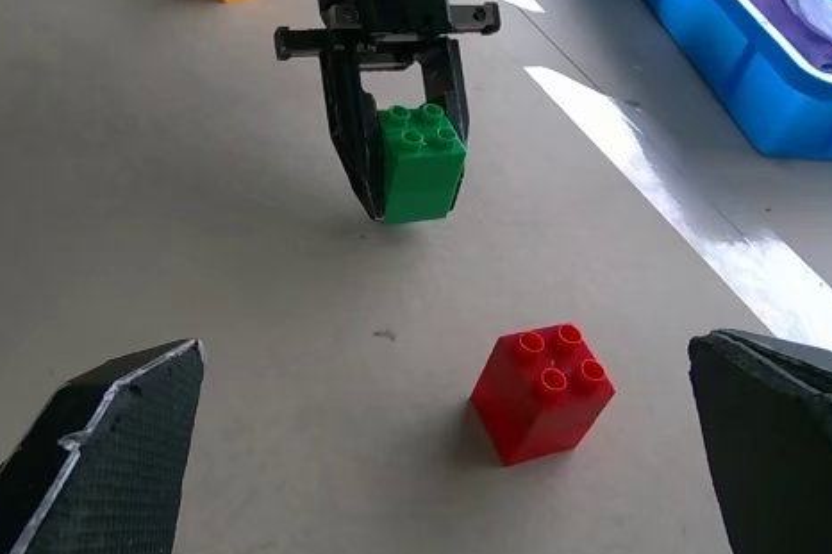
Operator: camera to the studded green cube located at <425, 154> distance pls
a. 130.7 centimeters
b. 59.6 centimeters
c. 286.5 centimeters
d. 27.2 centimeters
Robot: d
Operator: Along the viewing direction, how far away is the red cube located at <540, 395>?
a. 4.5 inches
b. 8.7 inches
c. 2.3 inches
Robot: b
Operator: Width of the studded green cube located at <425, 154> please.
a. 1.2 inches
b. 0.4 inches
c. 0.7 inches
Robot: a
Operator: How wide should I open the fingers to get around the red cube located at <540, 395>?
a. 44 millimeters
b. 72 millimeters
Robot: a
